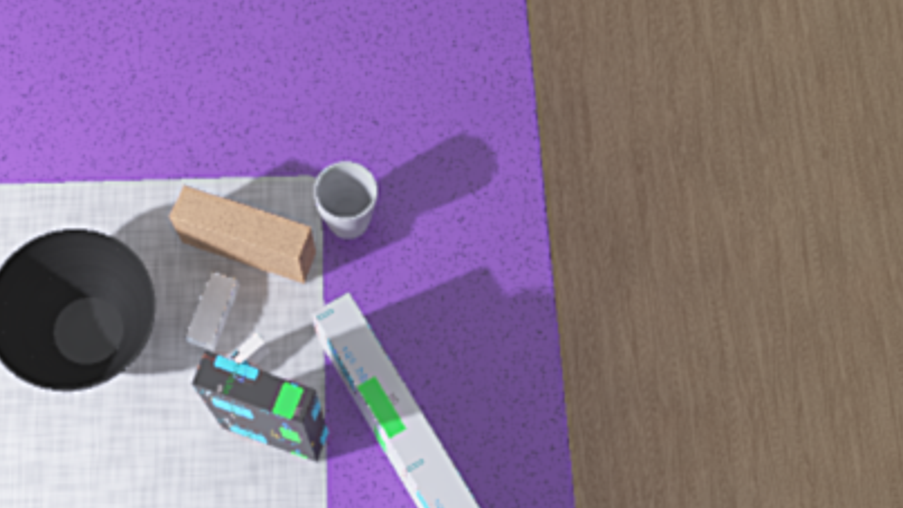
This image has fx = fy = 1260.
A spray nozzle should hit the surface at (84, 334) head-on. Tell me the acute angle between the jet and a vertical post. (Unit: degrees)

0°.

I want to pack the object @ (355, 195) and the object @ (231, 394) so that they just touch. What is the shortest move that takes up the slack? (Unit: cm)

17.5 cm.

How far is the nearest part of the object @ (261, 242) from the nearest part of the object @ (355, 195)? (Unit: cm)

1.7 cm.

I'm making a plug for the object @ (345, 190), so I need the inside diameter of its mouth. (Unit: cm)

5.4 cm.

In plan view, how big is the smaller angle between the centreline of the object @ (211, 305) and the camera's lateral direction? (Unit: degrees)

72°.

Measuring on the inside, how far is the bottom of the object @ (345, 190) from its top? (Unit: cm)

6.9 cm.

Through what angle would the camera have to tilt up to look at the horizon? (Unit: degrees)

70°.

